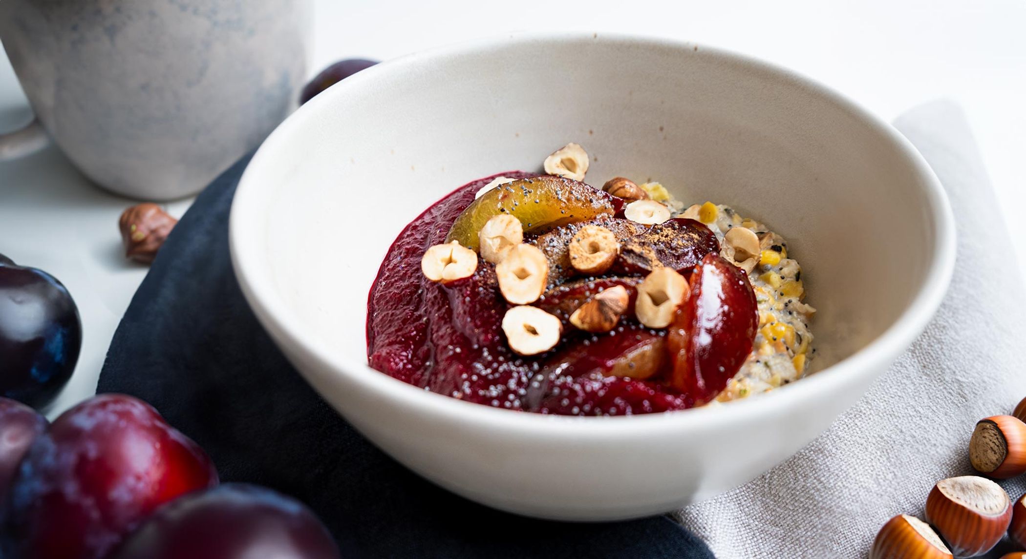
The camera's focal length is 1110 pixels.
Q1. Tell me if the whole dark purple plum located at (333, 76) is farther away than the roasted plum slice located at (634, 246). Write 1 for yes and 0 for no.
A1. 1

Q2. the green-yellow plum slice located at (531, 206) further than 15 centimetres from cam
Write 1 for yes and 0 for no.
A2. 1

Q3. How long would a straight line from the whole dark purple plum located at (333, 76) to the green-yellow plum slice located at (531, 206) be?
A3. 11.0 centimetres

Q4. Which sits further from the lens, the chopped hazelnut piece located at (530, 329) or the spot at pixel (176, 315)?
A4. the spot at pixel (176, 315)

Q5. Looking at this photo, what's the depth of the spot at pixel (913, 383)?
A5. 26.3 centimetres

